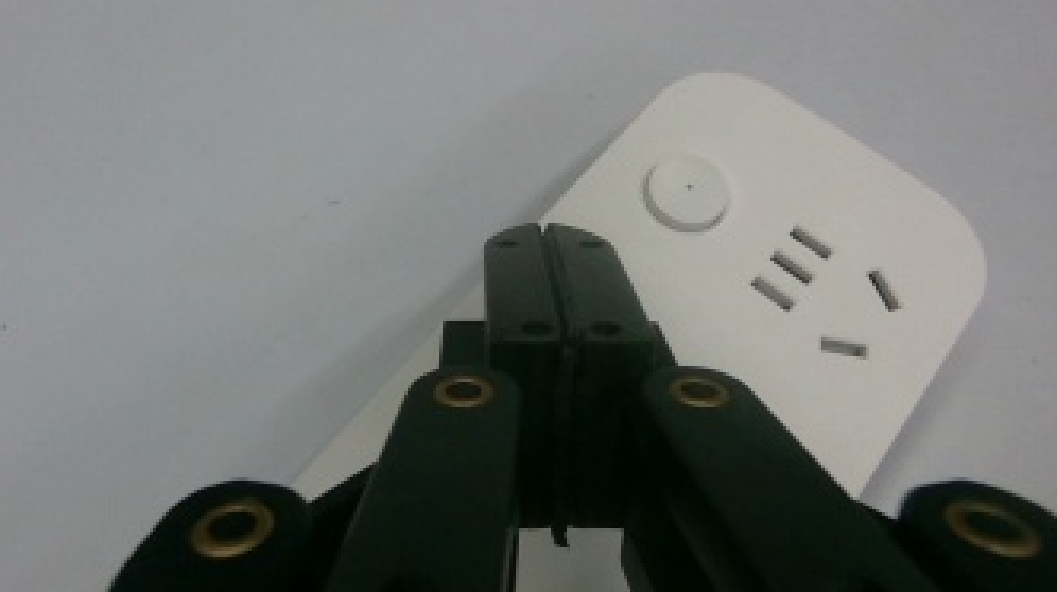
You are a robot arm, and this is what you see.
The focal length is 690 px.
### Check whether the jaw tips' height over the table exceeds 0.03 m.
Yes.

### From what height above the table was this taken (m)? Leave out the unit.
0.139

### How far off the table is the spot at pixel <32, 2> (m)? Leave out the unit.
0.000

